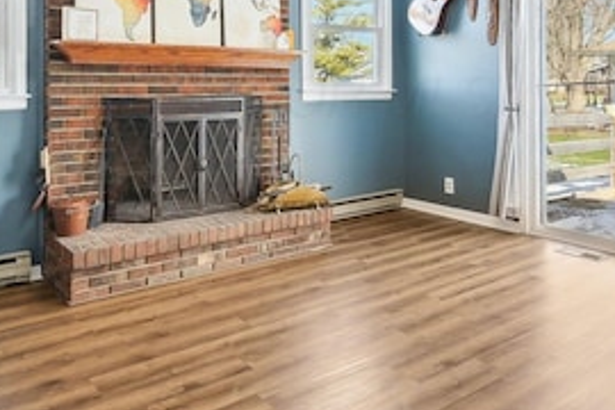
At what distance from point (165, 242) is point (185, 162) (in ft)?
2.26

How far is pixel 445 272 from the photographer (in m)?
3.82

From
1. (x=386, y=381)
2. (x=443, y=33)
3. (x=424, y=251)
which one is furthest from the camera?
(x=443, y=33)

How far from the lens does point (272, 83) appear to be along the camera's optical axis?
4551 millimetres

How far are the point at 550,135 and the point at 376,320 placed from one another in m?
2.29

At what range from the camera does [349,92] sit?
5089mm

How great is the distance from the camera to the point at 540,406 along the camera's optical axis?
2.31 metres

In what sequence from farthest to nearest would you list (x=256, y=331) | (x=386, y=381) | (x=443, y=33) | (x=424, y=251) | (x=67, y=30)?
(x=443, y=33) → (x=424, y=251) → (x=67, y=30) → (x=256, y=331) → (x=386, y=381)

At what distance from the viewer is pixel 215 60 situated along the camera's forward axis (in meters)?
4.10

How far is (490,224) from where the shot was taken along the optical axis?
489cm

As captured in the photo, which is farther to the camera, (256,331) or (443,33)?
(443,33)

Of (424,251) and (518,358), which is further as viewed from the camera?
(424,251)

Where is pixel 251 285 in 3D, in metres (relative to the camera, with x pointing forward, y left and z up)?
(3.66, 0.30, -0.42)

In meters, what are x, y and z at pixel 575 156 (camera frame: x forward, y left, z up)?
(4.42, -1.99, 0.38)

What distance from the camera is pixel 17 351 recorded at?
2.90m

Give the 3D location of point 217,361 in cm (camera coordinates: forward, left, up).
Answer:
(274, 36, -61)

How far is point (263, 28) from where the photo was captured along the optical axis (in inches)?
173

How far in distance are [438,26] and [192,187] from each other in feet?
8.07

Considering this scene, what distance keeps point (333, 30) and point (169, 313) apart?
280cm

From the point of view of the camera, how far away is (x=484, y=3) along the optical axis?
15.2 feet

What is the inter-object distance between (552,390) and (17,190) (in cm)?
302

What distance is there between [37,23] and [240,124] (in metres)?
1.44

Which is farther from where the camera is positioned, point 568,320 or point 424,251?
point 424,251
